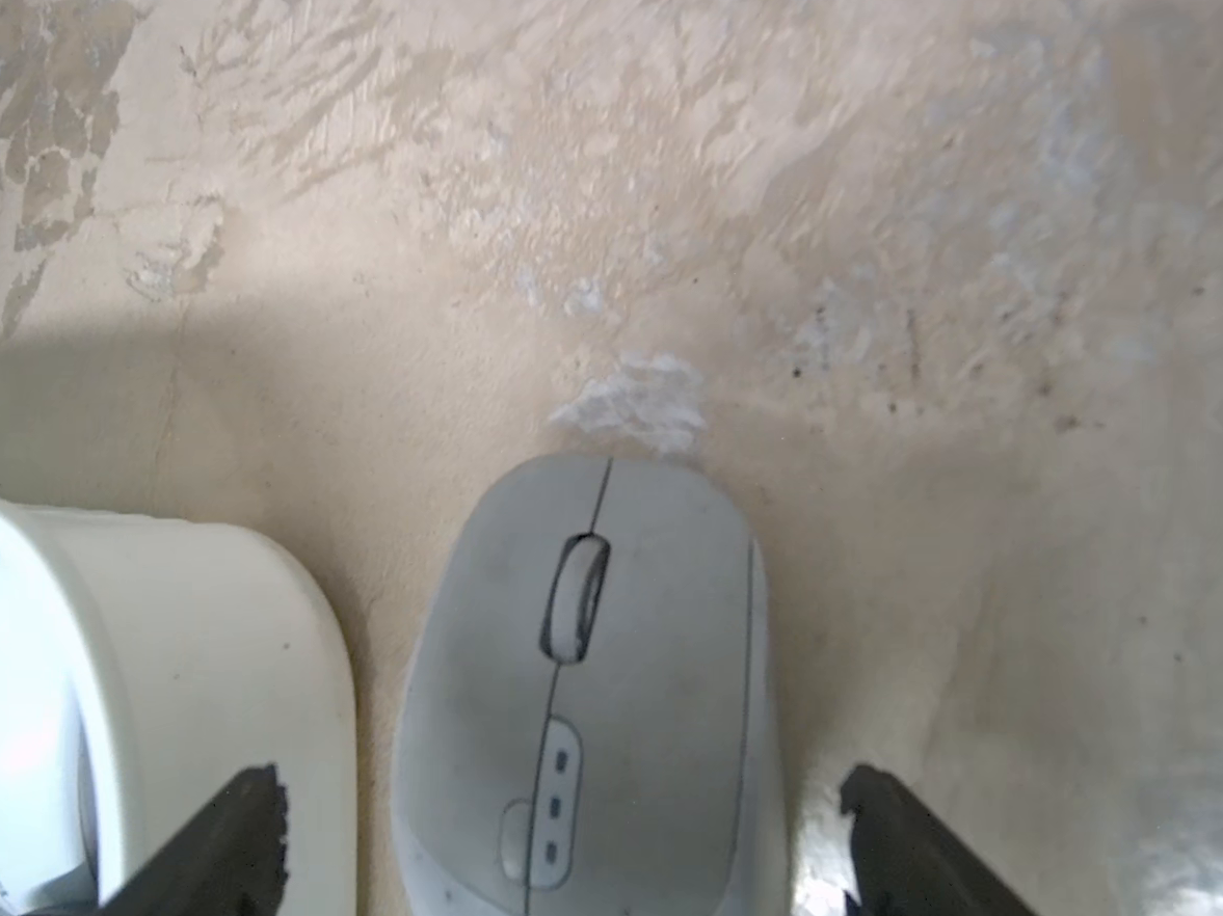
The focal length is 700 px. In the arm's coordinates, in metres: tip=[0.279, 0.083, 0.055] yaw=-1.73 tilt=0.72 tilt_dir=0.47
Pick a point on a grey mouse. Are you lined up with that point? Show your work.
Grey mouse: pixel (590, 721)
Spot straight below the gripper: (592, 795)
Gap right in the picture ~ -0.001 m
Gap up in the picture ~ 0.009 m
Picture right, in the arm's axes = (cos(yaw), sin(yaw)) = (cos(-1.73), sin(-1.73)) = (-0.159, -0.987)
Picture up, in the arm's axes = (-sin(yaw), cos(yaw)) = (0.987, -0.159)
Move = gap right * picture right + gap up * picture up = -0.001 * (-0.159, -0.987) + 0.009 * (0.987, -0.159) = (0.009, 0.000) m
Target = tip + move = (0.279, 0.083) + (0.009, 0.000) = (0.288, 0.083) m
Length of the move = sqrt(0.009**2 + 0.000**2) = 0.009 m
Lined up (within 0.02 m)? 0.009 < 0.02, so yes
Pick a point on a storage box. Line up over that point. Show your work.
Storage box: pixel (224, 578)
Spot straight below the gripper: (592, 795)
Gap right in the picture ~ -0.084 m
Gap up in the picture ~ 0.024 m
Picture right, in the arm's axes = (cos(yaw), sin(yaw)) = (cos(-1.73), sin(-1.73)) = (-0.159, -0.987)
Picture up, in the arm's axes = (-sin(yaw), cos(yaw)) = (0.987, -0.159)
Move = gap right * picture right + gap up * picture up = -0.084 * (-0.159, -0.987) + 0.024 * (0.987, -0.159) = (0.037, 0.079) m
Target = tip + move = (0.279, 0.083) + (0.037, 0.079) = (0.316, 0.162) m
Length of the move = sqrt(0.037**2 + 0.079**2) = 0.087 m
Lined up already (within 0.02 m)? 0.087 >= 0.02, so no
